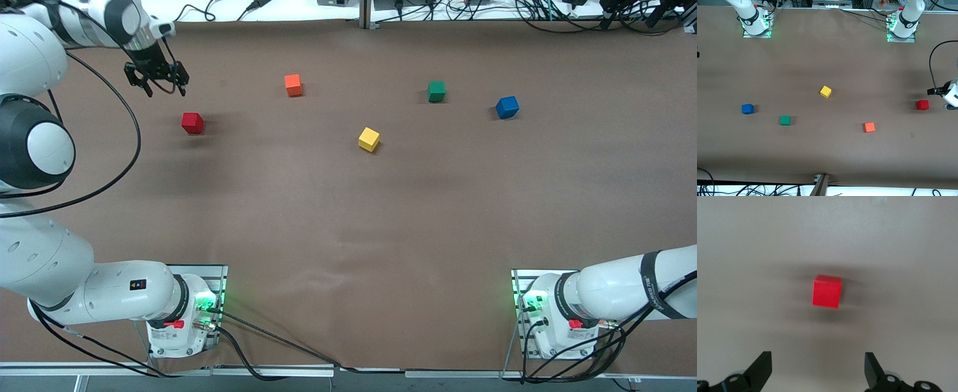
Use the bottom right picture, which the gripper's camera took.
In the wrist-mounted camera's picture, how far above or below the tool's aim does the red block located at column 828, row 291 appear in centimeters? Return JSON. Count up as positive. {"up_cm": 5.9}
How far must you still advance to be level with the red block located at column 828, row 291 in centimeters? Return JSON. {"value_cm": 11.9}
Is the red block located at column 828, row 291 left or right of the gripper, and by how much in centimeters? Return JSON. Count right as positive. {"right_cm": 0.9}
